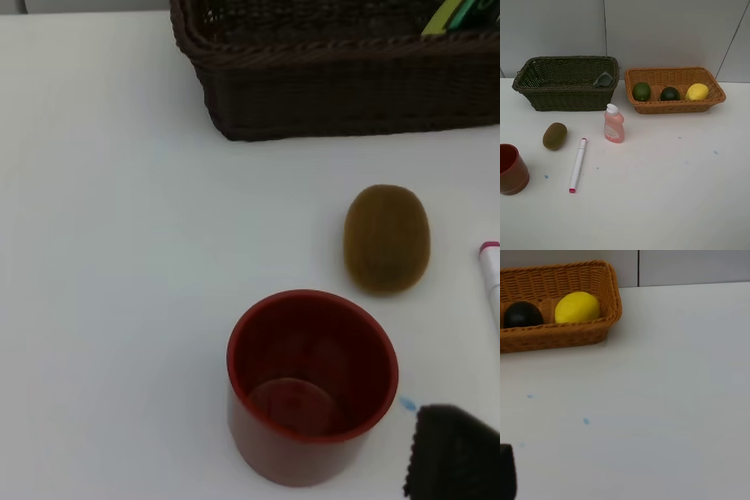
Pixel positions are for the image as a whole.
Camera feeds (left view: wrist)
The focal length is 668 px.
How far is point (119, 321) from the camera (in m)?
0.452
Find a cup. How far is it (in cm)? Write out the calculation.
Pixel: (313, 384)
Endpoints: (313, 291), (313, 483)
Span in the image = 483 − 291 = 192 px
Physical span ≈ 10.7 cm
Distance from the camera = focal length × physical span ÷ span in the image = 668 × 10.7 ÷ 192 = 37.2 cm
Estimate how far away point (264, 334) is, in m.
0.375
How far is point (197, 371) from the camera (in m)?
0.429
